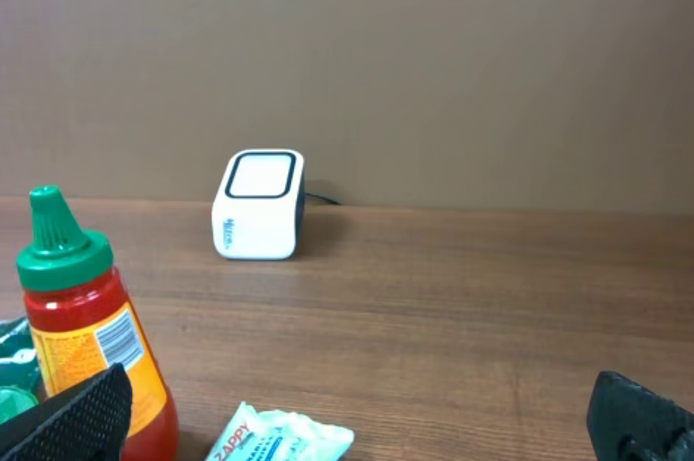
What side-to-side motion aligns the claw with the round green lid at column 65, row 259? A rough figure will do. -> Left 5 in
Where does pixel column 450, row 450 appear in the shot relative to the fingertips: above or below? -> Below
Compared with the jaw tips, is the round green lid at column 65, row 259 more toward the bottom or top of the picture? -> Top
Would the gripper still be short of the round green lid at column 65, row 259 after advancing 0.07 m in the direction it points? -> Yes
